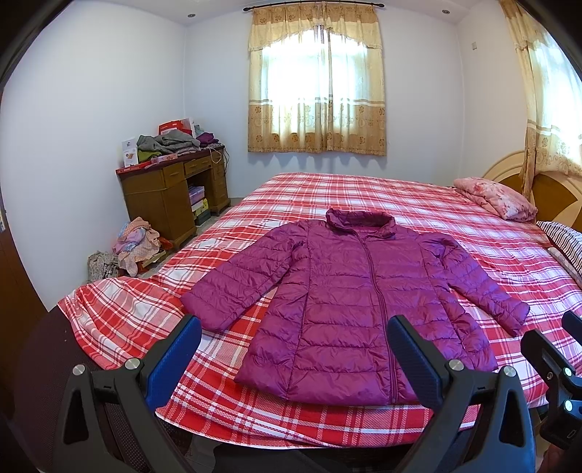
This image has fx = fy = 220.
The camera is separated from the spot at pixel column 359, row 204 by 0.83 m.
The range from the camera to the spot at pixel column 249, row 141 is 2.09 m.
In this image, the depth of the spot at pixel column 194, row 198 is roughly 1.91 m.
